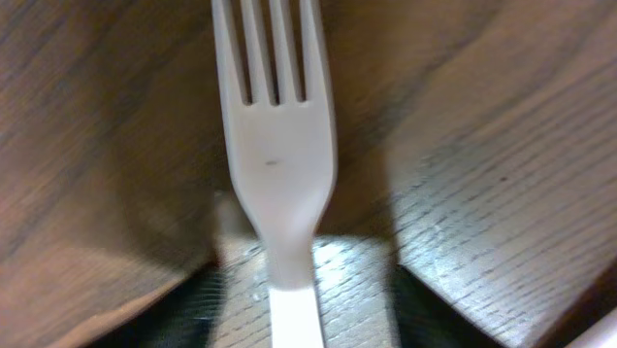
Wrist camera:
Operator: Depth to the white fork at pixel 274,145, please.
A. 5.4 cm
B. 2.6 cm
C. 7.8 cm
D. 3.8 cm
Robot: C
Operator: Depth to pixel 152,331, please.
A. 3.4 cm
B. 10.9 cm
C. 1.9 cm
D. 6.1 cm
Robot: D
Operator: Depth to pixel 373,261, please.
A. 9.5 cm
B. 15.5 cm
Robot: A
Operator: Depth to pixel 431,124, please.
A. 26.1 cm
B. 4.3 cm
C. 7.9 cm
D. 14.4 cm
Robot: C
